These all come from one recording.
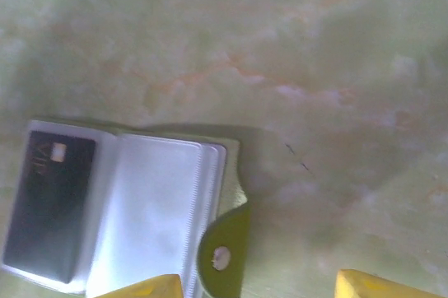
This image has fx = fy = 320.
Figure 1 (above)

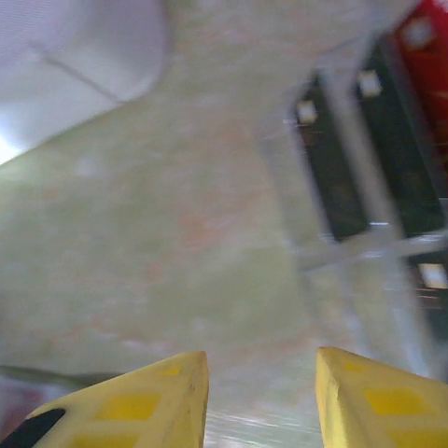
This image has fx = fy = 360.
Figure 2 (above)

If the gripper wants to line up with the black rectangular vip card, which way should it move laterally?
right
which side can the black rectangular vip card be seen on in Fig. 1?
left
